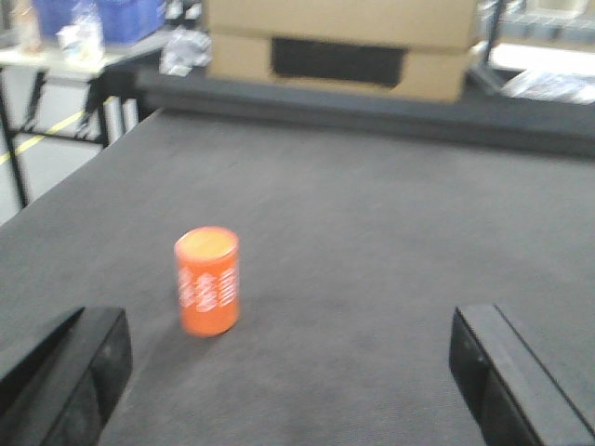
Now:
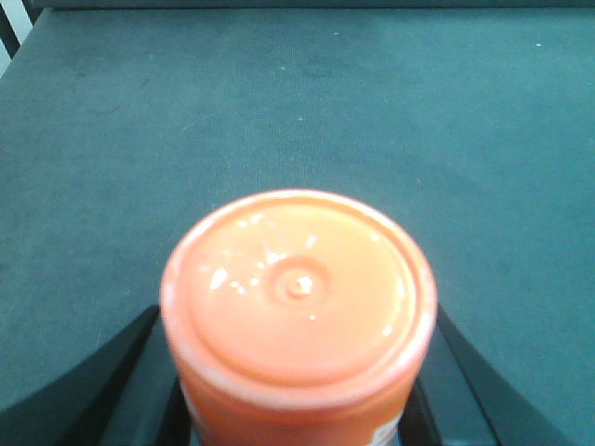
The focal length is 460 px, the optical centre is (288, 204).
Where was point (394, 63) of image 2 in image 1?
[470, 180]
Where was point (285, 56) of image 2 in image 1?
[363, 162]
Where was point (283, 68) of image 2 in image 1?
[360, 170]
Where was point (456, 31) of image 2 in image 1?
[530, 166]
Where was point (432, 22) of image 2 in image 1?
[506, 157]
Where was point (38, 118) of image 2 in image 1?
[131, 176]
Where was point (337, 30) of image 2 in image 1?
[412, 151]
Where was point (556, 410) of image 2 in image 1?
out of view
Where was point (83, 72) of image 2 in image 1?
[178, 152]
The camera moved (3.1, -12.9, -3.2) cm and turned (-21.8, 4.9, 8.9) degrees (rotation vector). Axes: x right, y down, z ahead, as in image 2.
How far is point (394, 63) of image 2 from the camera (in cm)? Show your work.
In image 1: (470, 180)
Lens distortion: small
Without the rotation = (470, 180) rotated by (21.8, -4.9, -8.9) degrees = (422, -33)
Disparity in y = -33 - 63 = -96 px
Pixels from centre = -33 - 204 = -237 px
Depth = (focal length * move down - pixels from centre * move ahead) / disparity = (460 * (-12.9) - (-237) * (-3.2)) / (-96) = (-5934 - 758.4) / (-96) = -6692.4 / (-96) = 69.7 cm
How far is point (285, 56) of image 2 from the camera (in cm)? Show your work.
In image 1: (363, 162)
Lens distortion: small
Without the rotation = (363, 162) rotated by (21.8, -4.9, -8.9) degrees = (306, -38)
Disparity in y = -38 - 56 = -94 px
Pixels from centre = -38 - 204 = -242 px
Depth = (focal length * move down - pixels from centre * move ahead) / disparity = (460 * (-12.9) - (-242) * (-3.2)) / (-94) = (-5934 - 774.4) / (-94) = -6708.4 / (-94) = 71.4 cm
